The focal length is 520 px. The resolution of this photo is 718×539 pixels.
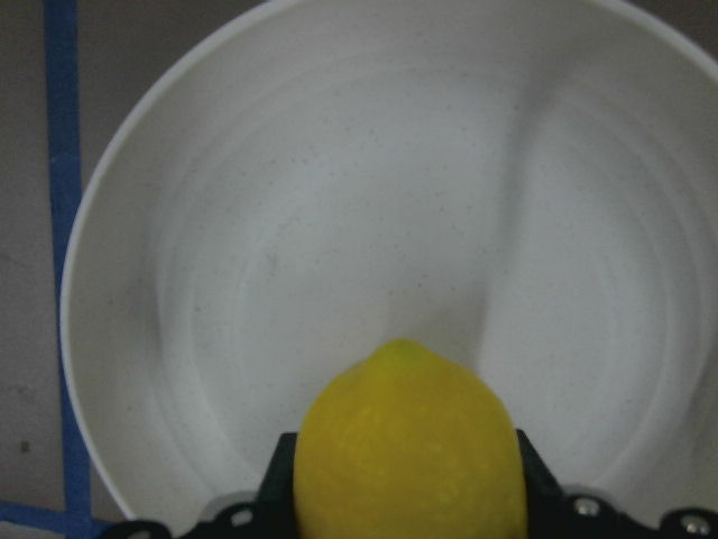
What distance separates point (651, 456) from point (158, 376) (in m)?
0.154

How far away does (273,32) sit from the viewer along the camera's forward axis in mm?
120

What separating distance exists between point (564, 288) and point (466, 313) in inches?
1.15

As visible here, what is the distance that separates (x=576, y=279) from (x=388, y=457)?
7.5 cm

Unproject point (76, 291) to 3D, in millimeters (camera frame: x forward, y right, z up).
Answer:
(139, -77, -7)

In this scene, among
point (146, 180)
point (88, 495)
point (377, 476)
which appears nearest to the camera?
point (377, 476)

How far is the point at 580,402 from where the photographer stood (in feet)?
0.520

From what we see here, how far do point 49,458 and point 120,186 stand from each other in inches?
4.55

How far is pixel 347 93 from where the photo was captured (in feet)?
0.454

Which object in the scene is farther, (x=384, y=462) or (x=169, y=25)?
(x=169, y=25)

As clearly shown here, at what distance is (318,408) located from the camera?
0.435 feet

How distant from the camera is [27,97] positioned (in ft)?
0.504

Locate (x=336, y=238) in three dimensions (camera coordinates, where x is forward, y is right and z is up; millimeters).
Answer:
(152, -9, 8)

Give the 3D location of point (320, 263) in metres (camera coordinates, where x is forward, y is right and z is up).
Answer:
(0.155, -0.014, 0.001)

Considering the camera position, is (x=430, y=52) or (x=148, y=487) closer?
(x=430, y=52)

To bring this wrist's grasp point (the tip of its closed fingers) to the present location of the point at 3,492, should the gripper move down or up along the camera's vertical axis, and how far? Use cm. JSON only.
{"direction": "down", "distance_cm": 2.5}

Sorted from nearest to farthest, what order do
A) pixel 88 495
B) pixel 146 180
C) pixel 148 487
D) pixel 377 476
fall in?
pixel 377 476 → pixel 146 180 → pixel 148 487 → pixel 88 495

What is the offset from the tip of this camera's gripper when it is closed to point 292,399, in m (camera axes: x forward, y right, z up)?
(0.007, -0.034, 0.017)

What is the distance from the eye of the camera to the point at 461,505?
112 millimetres

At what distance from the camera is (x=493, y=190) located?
0.475ft

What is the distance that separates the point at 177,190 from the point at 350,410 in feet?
0.252

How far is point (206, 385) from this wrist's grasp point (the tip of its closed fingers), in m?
0.066

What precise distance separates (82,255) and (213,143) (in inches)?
1.78

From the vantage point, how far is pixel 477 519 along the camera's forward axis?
0.366 feet

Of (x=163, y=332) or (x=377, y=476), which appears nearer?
(x=377, y=476)

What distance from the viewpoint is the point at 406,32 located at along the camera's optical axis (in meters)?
0.126

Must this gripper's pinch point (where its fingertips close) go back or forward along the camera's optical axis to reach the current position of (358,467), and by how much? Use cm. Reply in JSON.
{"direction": "back", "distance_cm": 4.0}
